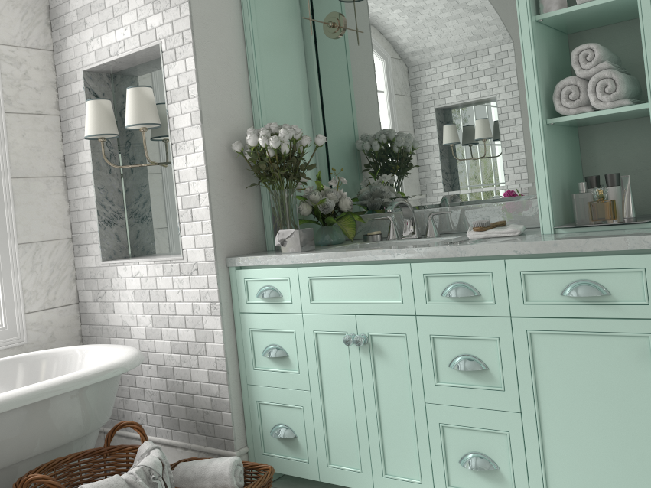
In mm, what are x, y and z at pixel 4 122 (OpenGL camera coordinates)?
(-1766, 674, -3763)

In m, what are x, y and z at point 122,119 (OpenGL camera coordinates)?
(-1.19, 0.73, -3.96)

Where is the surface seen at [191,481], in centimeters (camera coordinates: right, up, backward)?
(-54, -97, -286)

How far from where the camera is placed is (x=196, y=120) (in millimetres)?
3295

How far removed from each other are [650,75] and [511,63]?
84 cm

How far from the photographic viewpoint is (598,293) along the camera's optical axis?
2.25 meters

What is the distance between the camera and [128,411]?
388 cm

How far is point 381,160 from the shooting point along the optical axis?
360 centimetres

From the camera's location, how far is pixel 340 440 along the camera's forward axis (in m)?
3.05

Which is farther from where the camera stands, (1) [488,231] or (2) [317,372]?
(2) [317,372]

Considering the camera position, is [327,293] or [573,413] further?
[327,293]

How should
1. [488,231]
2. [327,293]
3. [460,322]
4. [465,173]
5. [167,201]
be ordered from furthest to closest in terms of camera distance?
[167,201] → [465,173] → [327,293] → [488,231] → [460,322]

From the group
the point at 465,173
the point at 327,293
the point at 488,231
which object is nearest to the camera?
the point at 488,231

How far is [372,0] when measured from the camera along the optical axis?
3.52 meters

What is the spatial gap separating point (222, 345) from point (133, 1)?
184 centimetres

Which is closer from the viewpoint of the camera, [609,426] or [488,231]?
[609,426]

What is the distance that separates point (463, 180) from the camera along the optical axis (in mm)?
3316

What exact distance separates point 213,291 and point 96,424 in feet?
2.53

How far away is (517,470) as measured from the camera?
253cm

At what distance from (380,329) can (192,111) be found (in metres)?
1.42

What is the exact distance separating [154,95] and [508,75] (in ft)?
6.32

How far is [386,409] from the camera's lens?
288cm

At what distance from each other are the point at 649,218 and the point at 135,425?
2198 mm
